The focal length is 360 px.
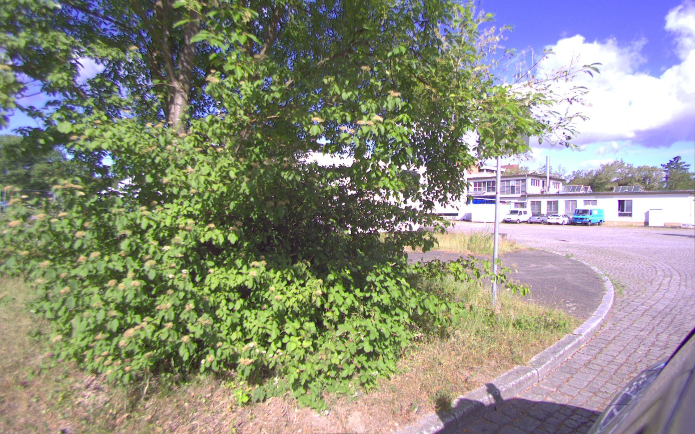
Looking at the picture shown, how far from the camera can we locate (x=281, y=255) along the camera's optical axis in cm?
390

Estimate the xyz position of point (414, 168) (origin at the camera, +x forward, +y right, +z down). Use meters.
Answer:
(2.56, 0.51, -0.30)

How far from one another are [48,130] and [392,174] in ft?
7.33

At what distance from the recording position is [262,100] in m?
2.08

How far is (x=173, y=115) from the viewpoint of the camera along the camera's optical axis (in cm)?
387

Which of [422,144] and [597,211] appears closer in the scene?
[422,144]

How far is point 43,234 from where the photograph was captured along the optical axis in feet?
6.51

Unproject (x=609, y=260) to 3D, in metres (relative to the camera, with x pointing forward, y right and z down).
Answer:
(11.50, 8.53, 1.47)

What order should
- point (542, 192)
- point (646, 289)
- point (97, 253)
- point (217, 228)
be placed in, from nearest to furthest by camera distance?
point (97, 253)
point (217, 228)
point (646, 289)
point (542, 192)

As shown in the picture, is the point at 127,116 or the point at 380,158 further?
the point at 127,116

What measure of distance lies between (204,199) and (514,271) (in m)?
8.20

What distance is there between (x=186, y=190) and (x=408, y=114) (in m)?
1.45

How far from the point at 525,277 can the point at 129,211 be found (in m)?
7.57

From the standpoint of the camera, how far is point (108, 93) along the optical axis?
321cm

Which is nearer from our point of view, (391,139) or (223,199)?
(391,139)

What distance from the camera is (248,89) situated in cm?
206

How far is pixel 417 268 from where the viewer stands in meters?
7.66

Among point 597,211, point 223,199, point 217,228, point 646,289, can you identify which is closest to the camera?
point 223,199

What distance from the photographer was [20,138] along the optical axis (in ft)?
7.23

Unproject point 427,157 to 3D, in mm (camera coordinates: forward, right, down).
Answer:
(2908, 682, -433)

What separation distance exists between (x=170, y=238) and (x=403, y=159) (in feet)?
5.12

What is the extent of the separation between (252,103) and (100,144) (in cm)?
90

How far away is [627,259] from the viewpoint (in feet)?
39.0
